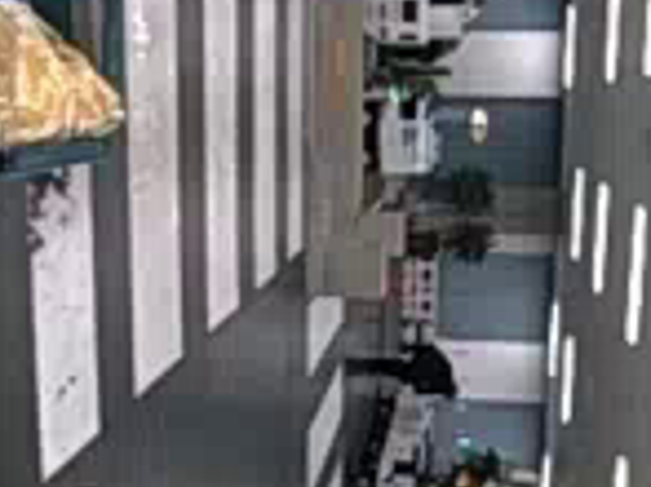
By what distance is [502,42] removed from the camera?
12153 mm

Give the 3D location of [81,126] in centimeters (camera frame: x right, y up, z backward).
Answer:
(-10.7, 5.1, -42.5)

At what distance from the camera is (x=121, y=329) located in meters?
3.101

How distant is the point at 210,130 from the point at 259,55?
1.015m

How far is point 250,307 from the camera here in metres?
4.950

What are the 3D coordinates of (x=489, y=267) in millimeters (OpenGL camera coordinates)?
(2116, -325, -12437)

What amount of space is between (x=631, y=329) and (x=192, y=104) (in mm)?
5925

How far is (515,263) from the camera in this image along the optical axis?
1235.7cm

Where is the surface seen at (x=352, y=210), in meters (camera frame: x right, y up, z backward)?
(0.203, 0.248, -7.407)

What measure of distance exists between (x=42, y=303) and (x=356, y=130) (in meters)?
5.188

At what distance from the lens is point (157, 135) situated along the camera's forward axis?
342.3cm

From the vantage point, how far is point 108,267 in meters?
2.972

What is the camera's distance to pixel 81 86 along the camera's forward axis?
1.366 feet

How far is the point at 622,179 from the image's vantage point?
941.7cm

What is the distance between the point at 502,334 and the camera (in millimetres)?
12419

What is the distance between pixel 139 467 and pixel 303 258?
332.7 centimetres

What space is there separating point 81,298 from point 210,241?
55.99 inches
